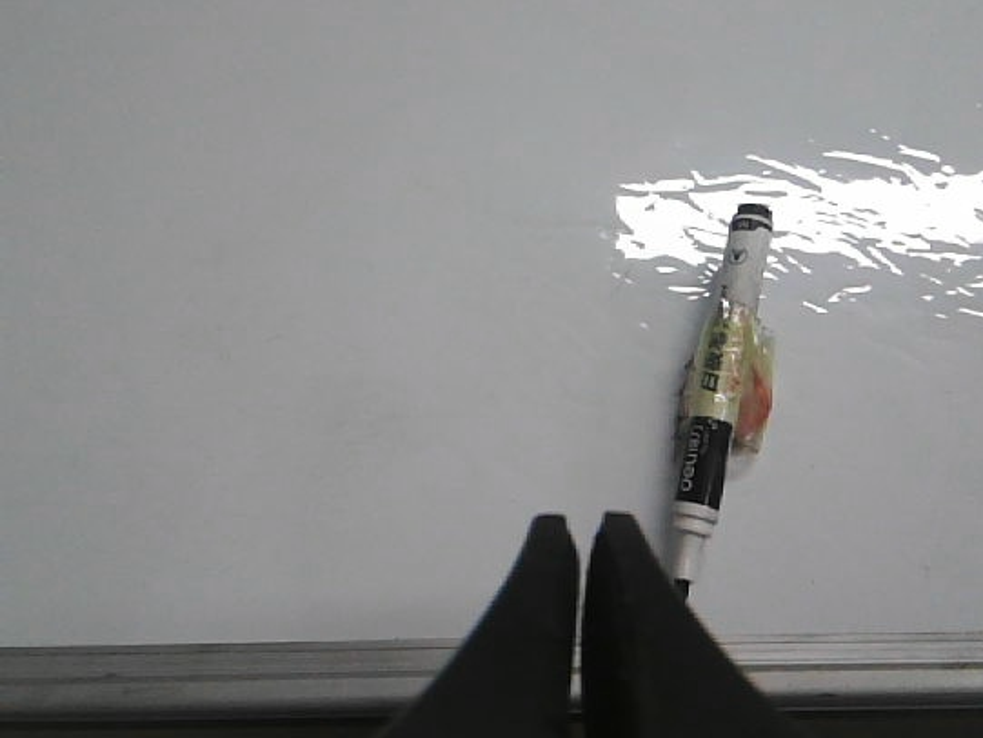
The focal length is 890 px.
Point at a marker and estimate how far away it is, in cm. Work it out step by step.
Location: (720, 373)
Edges: (683, 390), (738, 405)
Size in the image = √((738 − 683)² + (405 − 390)²) = 57 px
Physical size ≈ 1.9 cm
Distance = focal length × physical size ÷ size in the image = 890 × 1.9 ÷ 57 = 29.7 cm
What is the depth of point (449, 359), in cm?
31.7
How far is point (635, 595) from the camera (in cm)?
9.1
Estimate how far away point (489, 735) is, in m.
0.068
